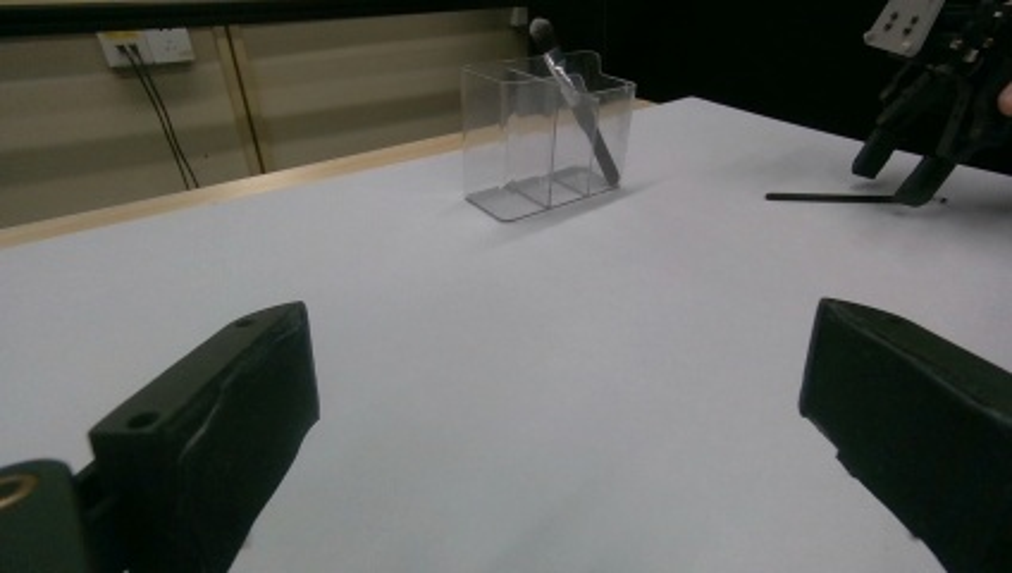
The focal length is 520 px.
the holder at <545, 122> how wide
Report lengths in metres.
0.130 m
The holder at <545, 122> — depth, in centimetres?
35.8 cm
